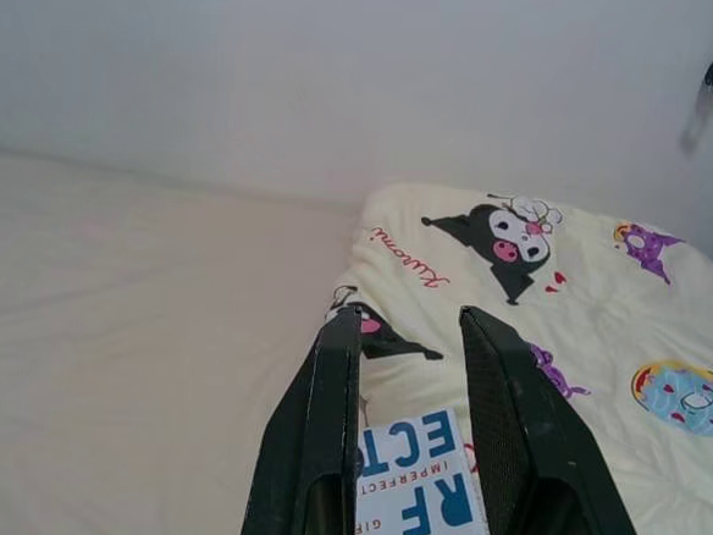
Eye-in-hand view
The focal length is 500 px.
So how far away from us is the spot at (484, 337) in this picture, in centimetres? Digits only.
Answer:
9.5
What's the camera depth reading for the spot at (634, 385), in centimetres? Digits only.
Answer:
59.0
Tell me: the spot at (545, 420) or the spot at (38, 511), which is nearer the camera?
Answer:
spot at (545, 420)
